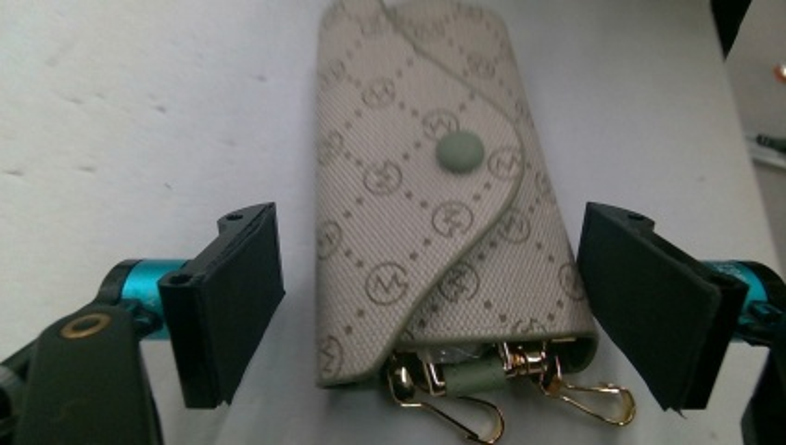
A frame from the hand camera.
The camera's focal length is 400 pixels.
breadth of the green snap button (metres) = 0.013
estimated depth of the green snap button (metres) = 0.109
camera depth of the beige key pouch (metres) = 0.105
